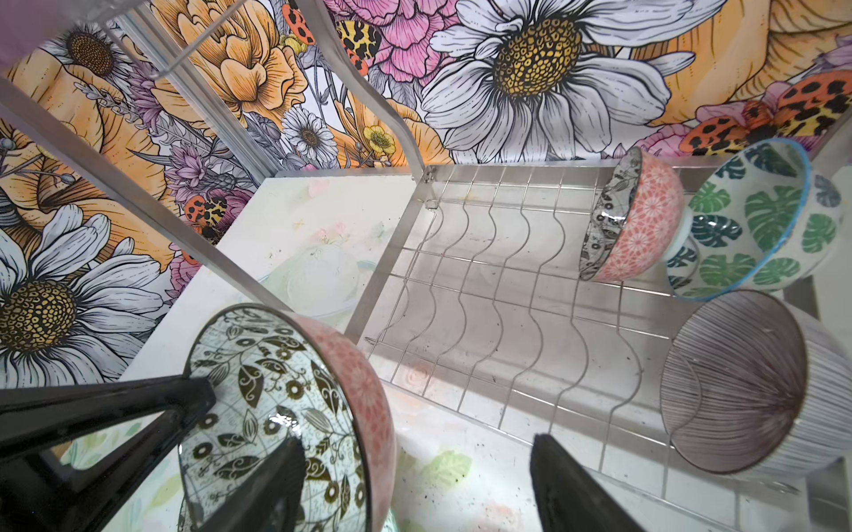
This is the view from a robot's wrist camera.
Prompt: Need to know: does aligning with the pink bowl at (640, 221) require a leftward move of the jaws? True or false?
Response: False

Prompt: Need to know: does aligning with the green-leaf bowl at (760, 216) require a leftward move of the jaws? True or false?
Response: False

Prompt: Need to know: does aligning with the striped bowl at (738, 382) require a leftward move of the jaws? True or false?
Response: False

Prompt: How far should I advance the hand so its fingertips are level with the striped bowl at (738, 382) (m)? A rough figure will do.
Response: The striped bowl at (738, 382): 0.10 metres.

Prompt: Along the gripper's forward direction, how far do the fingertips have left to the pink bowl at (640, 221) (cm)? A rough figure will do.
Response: Roughly 16 centimetres.

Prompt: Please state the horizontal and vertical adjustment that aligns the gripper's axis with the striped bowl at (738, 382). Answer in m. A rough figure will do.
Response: The gripper should go 0.23 metres right and 0.07 metres down.

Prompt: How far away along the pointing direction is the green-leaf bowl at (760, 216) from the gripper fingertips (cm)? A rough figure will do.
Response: That'd be 19 centimetres.

